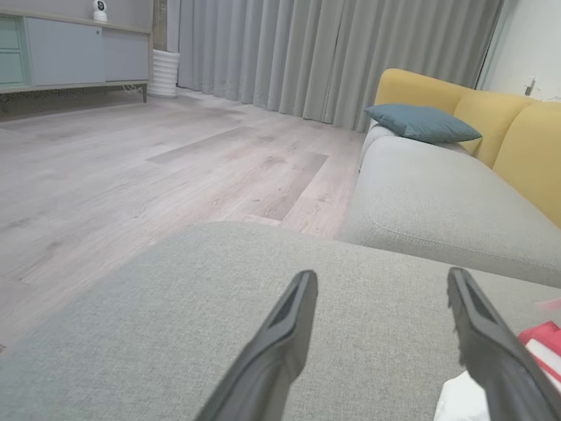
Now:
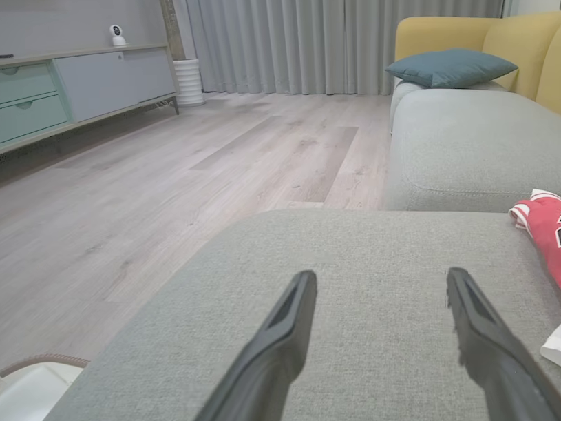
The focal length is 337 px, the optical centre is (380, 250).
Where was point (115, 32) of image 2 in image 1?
[99, 6]
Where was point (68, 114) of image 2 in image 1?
[25, 75]
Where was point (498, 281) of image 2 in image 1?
[437, 324]
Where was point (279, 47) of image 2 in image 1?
[266, 63]
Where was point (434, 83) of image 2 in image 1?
[406, 132]
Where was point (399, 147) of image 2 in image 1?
[366, 185]
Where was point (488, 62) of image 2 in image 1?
[457, 126]
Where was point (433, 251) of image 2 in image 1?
[384, 287]
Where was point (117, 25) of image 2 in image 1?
[102, 0]
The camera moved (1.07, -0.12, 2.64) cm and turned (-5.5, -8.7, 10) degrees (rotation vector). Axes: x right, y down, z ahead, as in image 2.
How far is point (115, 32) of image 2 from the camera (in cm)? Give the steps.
Same point in image 1: (99, 6)
Lens distortion: too large to triangulate
Estimated depth ≈ 227.0 cm
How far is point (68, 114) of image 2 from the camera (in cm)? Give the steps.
Same point in image 1: (25, 75)
Lens distortion: too large to triangulate
Estimated depth ≈ 169.1 cm
